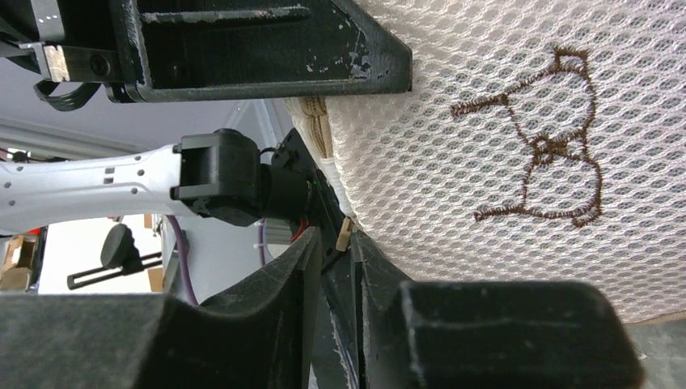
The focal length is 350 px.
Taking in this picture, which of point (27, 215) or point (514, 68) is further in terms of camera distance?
point (27, 215)

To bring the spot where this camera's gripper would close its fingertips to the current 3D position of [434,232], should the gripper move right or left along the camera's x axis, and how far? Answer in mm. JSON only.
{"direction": "right", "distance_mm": 37}

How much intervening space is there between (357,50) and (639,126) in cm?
8.7

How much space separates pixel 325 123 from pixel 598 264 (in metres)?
0.112

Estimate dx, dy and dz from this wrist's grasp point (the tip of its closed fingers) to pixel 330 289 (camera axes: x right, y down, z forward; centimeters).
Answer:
(-1.5, 8.6, 23.2)

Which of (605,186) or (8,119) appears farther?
(8,119)

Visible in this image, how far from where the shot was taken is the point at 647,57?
97 mm

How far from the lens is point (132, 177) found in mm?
327

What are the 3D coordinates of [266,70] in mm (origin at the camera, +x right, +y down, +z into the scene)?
(-26, -39, 111)

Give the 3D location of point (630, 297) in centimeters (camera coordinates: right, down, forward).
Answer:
(10.8, 4.0, 13.4)

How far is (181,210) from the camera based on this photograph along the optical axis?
13.36 inches

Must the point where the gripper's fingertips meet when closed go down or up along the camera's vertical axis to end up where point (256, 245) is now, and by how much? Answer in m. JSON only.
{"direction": "down", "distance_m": 0.056}

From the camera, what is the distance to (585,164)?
0.367ft

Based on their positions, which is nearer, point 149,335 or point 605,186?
point 149,335

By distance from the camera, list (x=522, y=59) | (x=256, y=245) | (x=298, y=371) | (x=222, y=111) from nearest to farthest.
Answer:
(x=298, y=371) < (x=522, y=59) < (x=256, y=245) < (x=222, y=111)

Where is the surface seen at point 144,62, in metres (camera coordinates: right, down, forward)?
(-0.061, -0.039, 0.104)

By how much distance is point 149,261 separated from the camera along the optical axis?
201.9cm

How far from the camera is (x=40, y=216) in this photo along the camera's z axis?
0.328 meters

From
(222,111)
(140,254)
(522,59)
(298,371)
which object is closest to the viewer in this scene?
(298,371)

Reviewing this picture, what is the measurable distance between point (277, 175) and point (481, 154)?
0.304 meters

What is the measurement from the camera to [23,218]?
1.069ft

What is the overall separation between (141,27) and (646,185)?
162 millimetres

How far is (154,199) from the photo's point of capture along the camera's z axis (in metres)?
0.327

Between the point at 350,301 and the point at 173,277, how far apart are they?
542 millimetres

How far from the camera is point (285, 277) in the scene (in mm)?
89

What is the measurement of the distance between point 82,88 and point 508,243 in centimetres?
17.7

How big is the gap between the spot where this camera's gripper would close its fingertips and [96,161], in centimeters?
30.9
